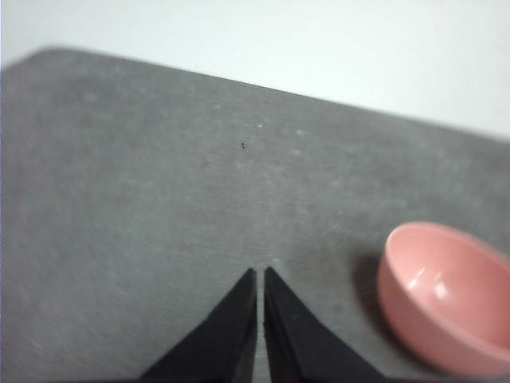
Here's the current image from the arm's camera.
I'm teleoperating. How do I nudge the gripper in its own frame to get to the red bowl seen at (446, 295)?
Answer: 15.5 cm to the right; 11.8 cm down; 15.2 cm forward.
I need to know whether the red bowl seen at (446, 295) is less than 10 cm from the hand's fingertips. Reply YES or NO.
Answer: NO.
